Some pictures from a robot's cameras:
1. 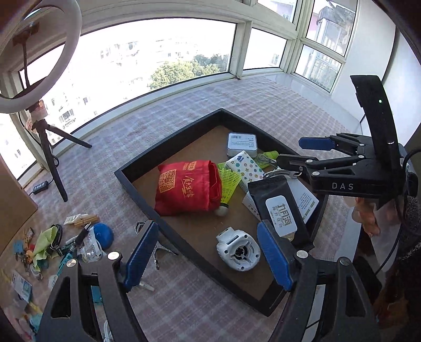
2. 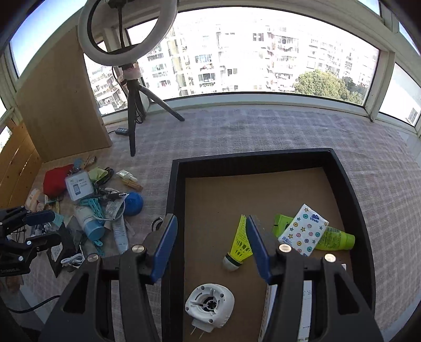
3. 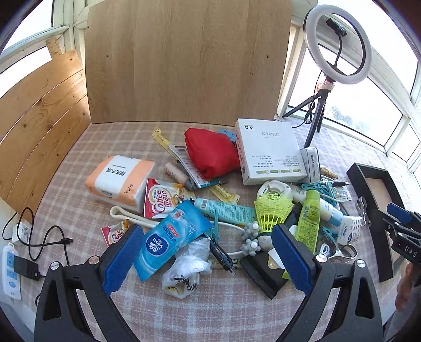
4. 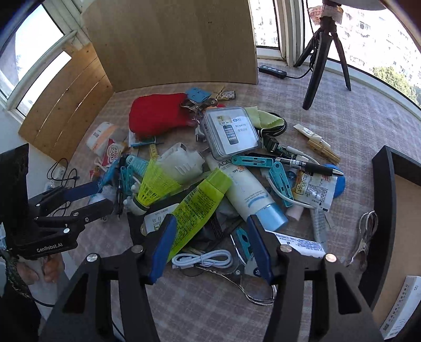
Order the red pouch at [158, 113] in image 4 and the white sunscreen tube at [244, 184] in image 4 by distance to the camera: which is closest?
white sunscreen tube
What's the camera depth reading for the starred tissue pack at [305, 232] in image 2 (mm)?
199
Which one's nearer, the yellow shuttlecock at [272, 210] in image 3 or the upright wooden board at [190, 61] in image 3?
yellow shuttlecock
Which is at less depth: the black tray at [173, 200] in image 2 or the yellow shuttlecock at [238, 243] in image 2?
yellow shuttlecock
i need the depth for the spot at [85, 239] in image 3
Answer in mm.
210
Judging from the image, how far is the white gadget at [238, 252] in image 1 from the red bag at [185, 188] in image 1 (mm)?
129
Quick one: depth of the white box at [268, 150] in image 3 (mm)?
299
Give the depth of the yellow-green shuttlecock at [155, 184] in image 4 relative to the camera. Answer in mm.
219
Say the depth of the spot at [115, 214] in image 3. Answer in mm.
238
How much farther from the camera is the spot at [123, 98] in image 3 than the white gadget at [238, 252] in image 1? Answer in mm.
161
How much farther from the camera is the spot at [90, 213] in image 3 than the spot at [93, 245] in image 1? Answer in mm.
43
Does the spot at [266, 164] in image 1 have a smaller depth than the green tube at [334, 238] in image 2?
No
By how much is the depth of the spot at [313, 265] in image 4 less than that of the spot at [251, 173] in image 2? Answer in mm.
246
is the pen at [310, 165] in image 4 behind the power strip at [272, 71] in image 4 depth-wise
No
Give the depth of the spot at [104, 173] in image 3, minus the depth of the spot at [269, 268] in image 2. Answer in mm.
177
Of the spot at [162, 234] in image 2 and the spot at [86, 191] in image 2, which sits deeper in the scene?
spot at [86, 191] in image 2
